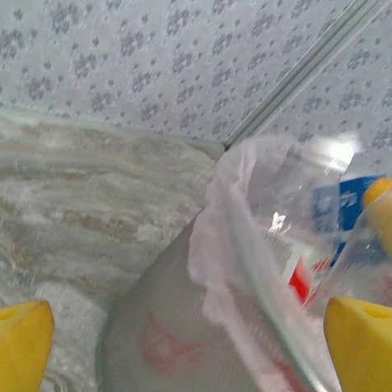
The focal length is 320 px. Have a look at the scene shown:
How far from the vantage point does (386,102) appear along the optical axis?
67.2 centimetres

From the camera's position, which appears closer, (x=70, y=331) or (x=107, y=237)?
(x=70, y=331)

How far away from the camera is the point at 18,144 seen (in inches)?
18.87

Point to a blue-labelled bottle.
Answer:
[335, 204]

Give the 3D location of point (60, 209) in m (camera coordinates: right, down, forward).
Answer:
(-0.195, 0.019, 0.454)

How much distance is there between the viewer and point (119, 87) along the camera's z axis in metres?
0.604

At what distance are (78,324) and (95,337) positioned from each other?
26mm

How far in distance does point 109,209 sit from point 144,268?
0.110 metres

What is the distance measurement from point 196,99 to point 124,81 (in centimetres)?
18.9

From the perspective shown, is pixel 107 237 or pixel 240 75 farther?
pixel 240 75

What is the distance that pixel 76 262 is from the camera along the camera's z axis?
0.419 meters

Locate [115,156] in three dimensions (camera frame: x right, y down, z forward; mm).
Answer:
(-150, -74, 593)

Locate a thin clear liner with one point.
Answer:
(218, 237)

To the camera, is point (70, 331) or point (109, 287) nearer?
point (70, 331)

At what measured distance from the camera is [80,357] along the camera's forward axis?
354 millimetres

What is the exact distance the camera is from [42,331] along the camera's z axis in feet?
0.280

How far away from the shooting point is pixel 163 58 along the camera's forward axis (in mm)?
593

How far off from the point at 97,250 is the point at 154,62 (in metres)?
0.360

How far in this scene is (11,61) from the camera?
0.472m
